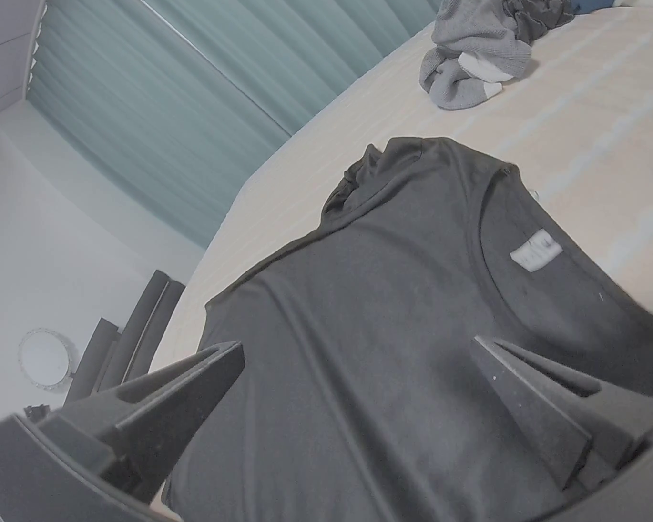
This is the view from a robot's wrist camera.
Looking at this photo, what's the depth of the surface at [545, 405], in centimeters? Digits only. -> 4.5
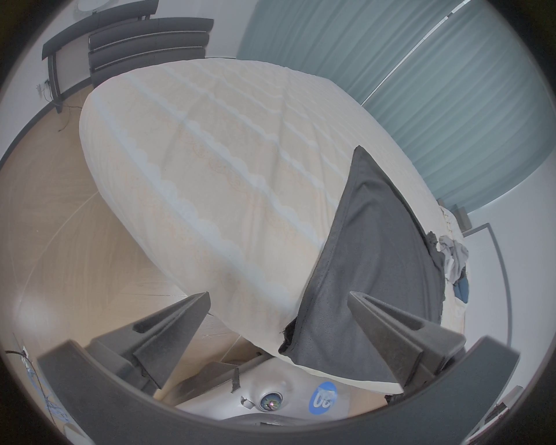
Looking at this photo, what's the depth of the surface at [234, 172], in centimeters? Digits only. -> 15.2
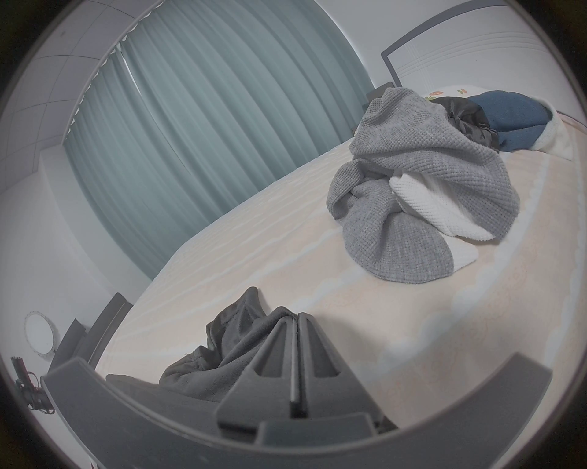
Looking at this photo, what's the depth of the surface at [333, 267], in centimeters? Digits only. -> 15.6
